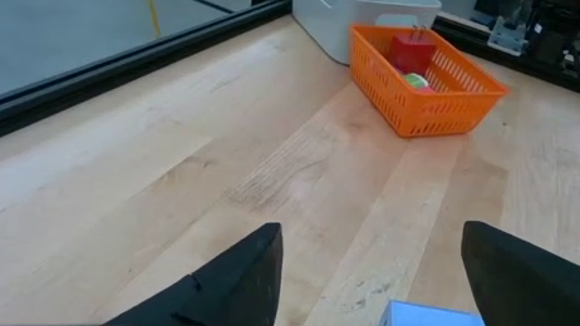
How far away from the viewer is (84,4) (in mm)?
2567

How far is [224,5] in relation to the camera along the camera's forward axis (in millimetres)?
2890

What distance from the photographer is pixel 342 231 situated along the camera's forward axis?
279mm

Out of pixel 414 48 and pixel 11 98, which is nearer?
pixel 11 98

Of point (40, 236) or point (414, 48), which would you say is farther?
point (414, 48)

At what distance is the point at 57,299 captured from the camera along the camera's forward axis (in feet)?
0.72

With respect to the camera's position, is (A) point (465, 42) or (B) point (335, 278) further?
(A) point (465, 42)

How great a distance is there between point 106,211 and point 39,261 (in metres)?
0.05

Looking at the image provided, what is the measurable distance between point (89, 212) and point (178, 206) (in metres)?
0.05

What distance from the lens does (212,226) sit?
0.27m

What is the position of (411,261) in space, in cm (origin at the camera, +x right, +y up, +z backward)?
(8.1, -6.6, -26.5)

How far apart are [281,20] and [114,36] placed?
1.99m

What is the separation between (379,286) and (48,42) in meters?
2.36

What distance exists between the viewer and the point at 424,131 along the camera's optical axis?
37.8 centimetres

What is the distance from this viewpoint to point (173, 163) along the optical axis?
313mm

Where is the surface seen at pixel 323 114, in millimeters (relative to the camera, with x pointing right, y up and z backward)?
(33, 47, -396)

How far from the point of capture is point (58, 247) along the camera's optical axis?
0.803 feet

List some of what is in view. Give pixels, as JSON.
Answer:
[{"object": "orange basket", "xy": [433, 80]}]
